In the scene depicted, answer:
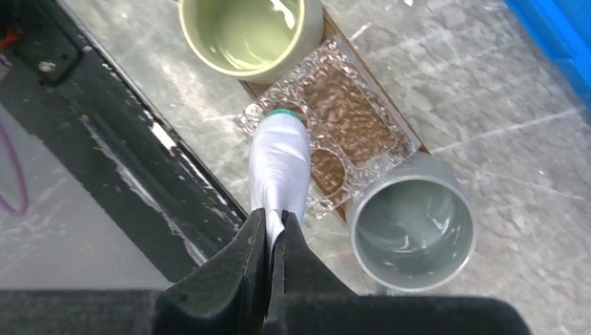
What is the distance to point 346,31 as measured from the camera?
38.9 centimetres

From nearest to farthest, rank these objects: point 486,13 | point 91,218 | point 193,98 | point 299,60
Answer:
point 299,60 < point 486,13 < point 193,98 < point 91,218

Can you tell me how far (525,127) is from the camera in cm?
38.5

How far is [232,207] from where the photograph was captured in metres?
0.443

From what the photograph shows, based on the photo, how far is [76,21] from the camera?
16.78 inches

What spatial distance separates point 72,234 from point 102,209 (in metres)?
0.052

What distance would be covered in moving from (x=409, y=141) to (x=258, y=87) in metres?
0.154

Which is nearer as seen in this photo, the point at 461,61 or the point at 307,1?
the point at 307,1

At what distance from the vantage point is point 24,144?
1.506 ft

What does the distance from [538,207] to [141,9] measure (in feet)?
1.430

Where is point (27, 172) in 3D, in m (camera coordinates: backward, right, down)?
(-0.466, -0.307, 0.005)

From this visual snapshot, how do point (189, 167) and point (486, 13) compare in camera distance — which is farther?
point (189, 167)

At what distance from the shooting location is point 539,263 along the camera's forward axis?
41.0 cm

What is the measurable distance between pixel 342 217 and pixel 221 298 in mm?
350

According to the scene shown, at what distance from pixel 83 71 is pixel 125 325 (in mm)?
468

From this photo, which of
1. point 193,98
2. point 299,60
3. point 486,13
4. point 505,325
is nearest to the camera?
point 505,325

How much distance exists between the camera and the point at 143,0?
1.344 feet

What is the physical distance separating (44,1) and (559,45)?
48.0cm

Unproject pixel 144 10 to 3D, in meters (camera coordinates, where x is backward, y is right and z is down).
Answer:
(-0.412, -0.152, -0.158)

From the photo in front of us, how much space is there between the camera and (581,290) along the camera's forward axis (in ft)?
1.342

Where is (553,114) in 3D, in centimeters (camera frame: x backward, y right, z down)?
(-37.9, 23.6, -4.9)

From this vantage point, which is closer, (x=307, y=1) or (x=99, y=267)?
(x=307, y=1)

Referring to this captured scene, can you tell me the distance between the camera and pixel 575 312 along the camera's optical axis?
1.361ft
